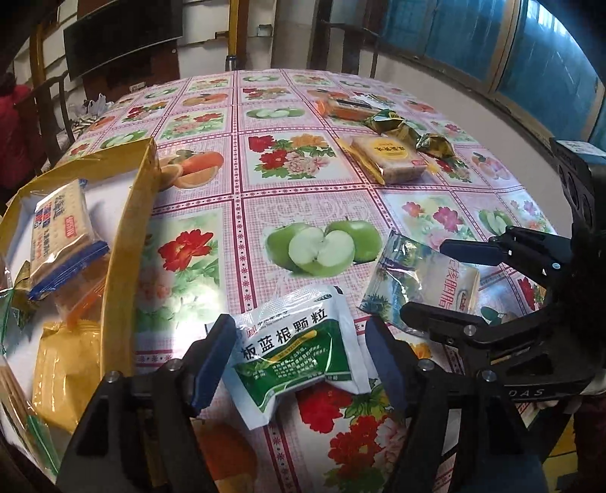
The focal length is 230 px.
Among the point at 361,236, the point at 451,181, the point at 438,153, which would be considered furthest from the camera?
the point at 438,153

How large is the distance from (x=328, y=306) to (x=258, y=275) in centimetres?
5.1

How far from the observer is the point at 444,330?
99 mm

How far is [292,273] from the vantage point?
0.148m

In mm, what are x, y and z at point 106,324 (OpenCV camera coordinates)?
(-87, 30, 75)

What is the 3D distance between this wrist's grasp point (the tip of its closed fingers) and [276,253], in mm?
47

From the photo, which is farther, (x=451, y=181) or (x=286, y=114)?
(x=286, y=114)

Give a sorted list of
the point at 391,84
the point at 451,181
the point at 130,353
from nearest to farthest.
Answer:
the point at 130,353 < the point at 451,181 < the point at 391,84

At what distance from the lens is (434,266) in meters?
0.143

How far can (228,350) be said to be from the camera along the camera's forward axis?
99 millimetres

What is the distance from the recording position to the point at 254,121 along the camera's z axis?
0.879 feet

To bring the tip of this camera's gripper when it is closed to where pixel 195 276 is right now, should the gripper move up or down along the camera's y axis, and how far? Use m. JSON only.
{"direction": "up", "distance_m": 0.022}

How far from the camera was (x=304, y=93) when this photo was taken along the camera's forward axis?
36.7 centimetres

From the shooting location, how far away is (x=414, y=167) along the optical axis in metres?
0.210

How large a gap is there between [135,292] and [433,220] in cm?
24.6

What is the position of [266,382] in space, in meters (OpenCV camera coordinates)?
(-0.016, 0.059, 0.098)

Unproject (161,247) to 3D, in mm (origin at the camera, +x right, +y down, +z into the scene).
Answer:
(-101, -7, 149)

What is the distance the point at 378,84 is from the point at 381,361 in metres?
0.700

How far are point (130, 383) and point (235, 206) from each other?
0.474ft

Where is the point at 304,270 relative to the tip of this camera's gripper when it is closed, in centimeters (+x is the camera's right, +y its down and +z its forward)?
(0.3, -2.6, 1.9)

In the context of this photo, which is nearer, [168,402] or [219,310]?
[168,402]

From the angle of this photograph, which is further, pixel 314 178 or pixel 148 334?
pixel 314 178

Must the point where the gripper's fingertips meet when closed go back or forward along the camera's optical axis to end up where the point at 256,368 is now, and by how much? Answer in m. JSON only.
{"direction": "back", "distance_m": 0.028}

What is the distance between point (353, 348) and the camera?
112mm

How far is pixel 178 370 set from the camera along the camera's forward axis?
0.069 metres

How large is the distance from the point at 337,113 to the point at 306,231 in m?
0.234

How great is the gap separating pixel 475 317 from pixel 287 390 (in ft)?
0.327
